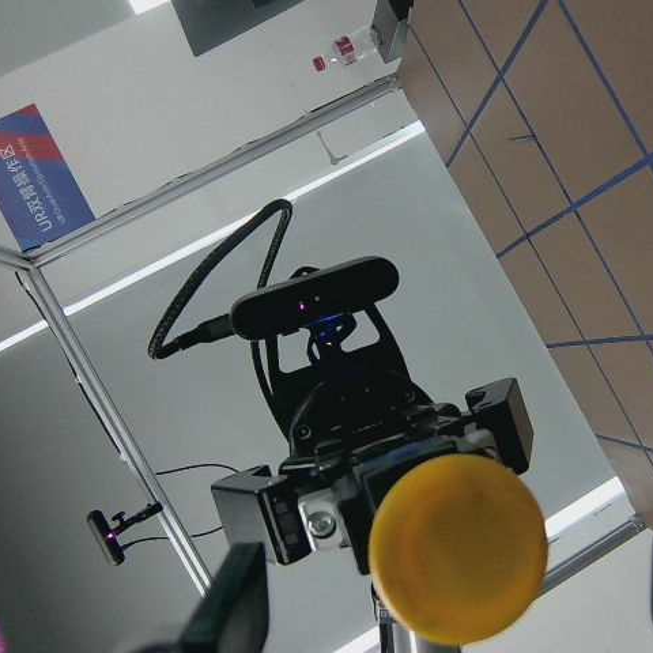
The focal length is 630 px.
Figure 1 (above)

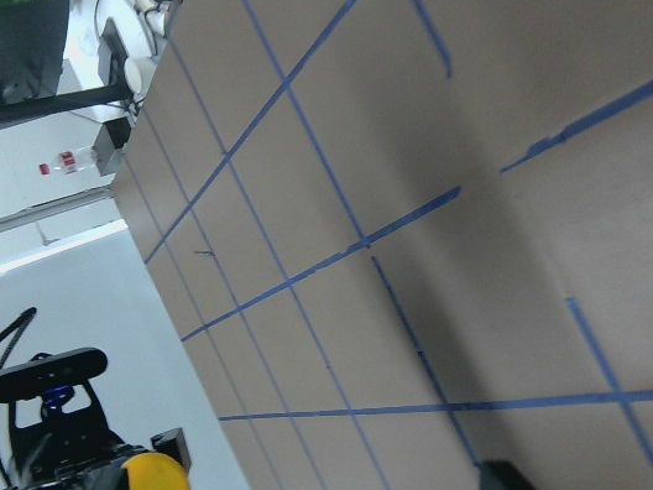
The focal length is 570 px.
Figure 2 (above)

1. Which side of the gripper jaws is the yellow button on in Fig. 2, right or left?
left
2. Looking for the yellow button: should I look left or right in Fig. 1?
right
